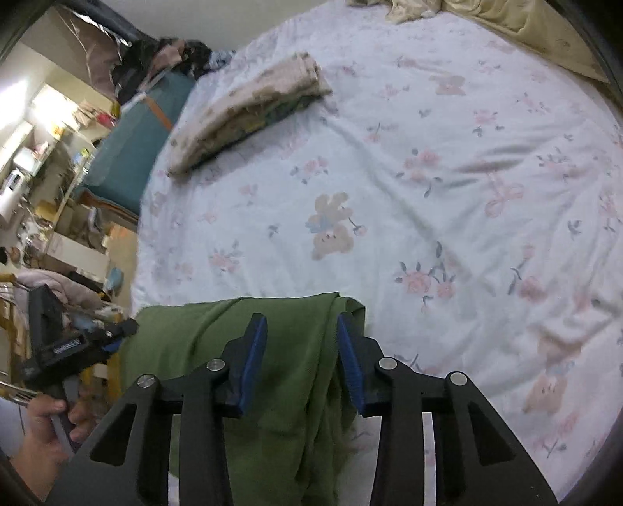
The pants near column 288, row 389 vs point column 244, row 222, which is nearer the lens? the pants near column 288, row 389
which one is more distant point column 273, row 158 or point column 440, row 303 point column 273, row 158
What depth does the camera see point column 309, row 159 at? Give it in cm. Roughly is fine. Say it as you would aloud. thirty centimetres
